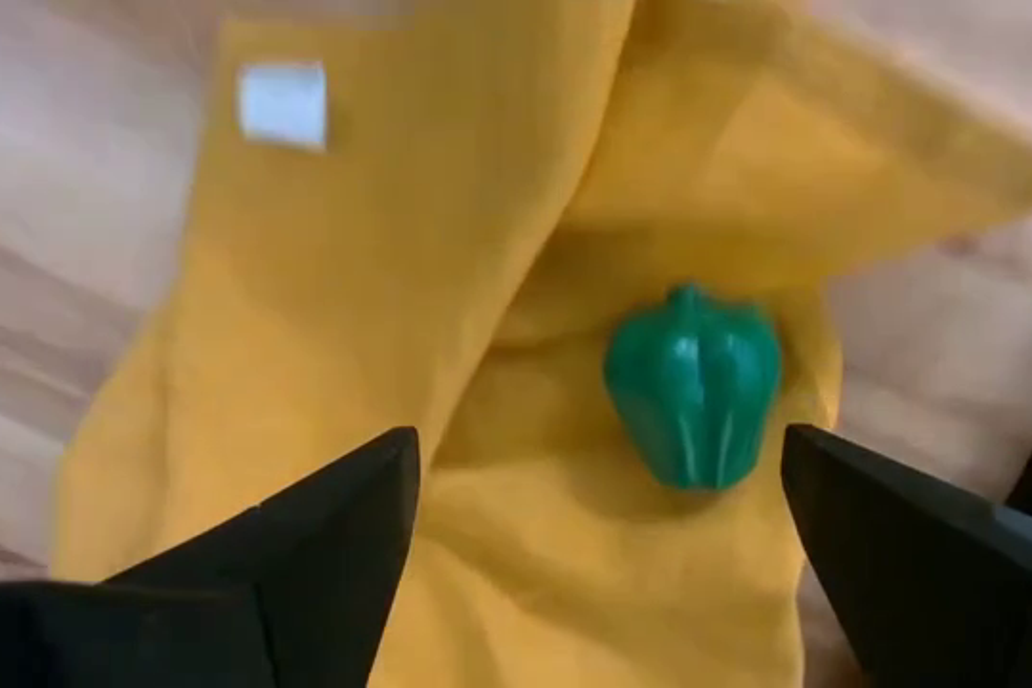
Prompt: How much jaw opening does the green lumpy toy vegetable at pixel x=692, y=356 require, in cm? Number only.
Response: 4.5

